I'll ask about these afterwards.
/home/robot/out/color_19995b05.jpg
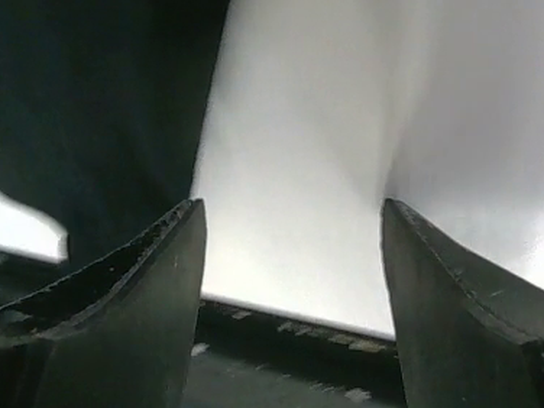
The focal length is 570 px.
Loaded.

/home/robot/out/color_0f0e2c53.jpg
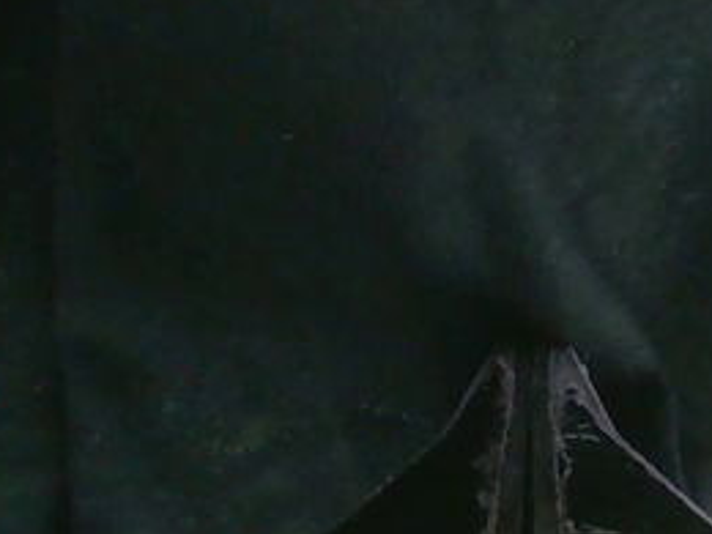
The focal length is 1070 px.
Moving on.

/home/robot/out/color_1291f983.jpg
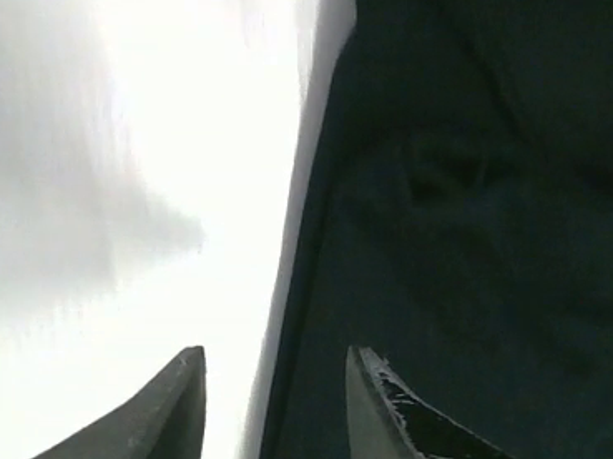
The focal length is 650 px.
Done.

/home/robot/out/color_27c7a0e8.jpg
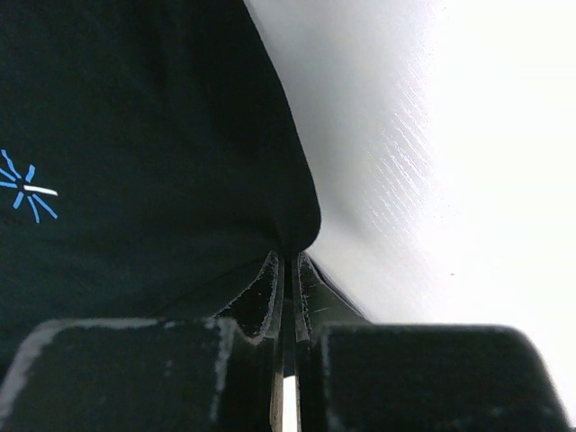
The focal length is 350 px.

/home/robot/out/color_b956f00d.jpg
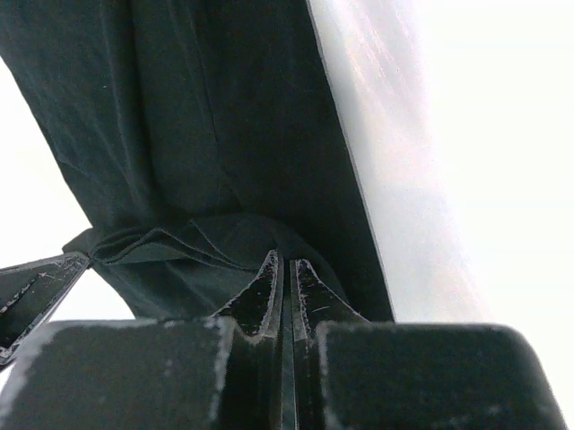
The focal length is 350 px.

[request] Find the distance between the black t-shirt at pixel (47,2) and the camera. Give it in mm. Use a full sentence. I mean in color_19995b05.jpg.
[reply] Along the camera's viewing axis, the black t-shirt at pixel (47,2) is 178 millimeters out.
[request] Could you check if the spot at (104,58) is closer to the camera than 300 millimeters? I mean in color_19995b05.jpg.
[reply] yes
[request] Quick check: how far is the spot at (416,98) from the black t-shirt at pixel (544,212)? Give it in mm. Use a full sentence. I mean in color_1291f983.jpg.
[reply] The estimated distance from the black t-shirt at pixel (544,212) to the spot at (416,98) is 65 millimeters.
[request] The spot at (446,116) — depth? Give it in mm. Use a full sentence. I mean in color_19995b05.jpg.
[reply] The range from the camera to the spot at (446,116) is 137 millimeters.
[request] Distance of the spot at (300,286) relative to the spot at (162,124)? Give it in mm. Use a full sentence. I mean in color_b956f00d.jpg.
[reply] The actual distance between the spot at (162,124) and the spot at (300,286) is close to 164 millimeters.
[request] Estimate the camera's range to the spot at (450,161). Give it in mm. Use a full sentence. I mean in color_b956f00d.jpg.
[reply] From where the picture was taken, the spot at (450,161) is about 144 millimeters away.
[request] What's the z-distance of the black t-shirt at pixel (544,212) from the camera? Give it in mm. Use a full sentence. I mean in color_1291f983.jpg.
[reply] Along the camera's viewing axis, the black t-shirt at pixel (544,212) is 218 millimeters out.
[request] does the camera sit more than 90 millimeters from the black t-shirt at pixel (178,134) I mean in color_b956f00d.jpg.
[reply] yes
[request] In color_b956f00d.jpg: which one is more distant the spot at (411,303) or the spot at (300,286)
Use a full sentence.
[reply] Between the spot at (411,303) and the spot at (300,286), the one lying at greater depth is the spot at (411,303).
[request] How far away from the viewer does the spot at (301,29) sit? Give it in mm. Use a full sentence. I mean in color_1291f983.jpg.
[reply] Along the camera's viewing axis, the spot at (301,29) is 168 millimeters out.
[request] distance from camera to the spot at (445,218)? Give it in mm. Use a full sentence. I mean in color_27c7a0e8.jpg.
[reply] The range from the camera to the spot at (445,218) is 149 millimeters.
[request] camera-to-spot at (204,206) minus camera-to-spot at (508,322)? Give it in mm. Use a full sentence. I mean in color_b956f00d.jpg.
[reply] From the camera, the spot at (204,206) is more distant than the spot at (508,322) by 71 millimeters.
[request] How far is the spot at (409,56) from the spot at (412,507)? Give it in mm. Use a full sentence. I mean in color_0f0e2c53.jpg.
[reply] The Euclidean distance from the spot at (409,56) to the spot at (412,507) measures 53 millimeters.
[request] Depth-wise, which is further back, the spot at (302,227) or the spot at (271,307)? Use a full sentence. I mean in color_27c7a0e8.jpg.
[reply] Of the spot at (302,227) and the spot at (271,307), the more distant from the viewpoint is the spot at (302,227).
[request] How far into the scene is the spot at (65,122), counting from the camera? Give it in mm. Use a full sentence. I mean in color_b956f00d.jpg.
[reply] The spot at (65,122) lies at roughly 273 millimeters from the camera.
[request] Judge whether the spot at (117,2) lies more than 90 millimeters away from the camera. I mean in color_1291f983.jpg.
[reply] yes
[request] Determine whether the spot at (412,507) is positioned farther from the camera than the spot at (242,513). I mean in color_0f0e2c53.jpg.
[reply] no
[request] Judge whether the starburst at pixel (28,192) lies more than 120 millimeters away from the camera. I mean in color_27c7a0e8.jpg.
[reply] yes
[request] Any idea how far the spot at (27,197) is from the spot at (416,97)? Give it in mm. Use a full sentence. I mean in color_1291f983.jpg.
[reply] The segment joining the spot at (27,197) and the spot at (416,97) has a length of 106 millimeters.
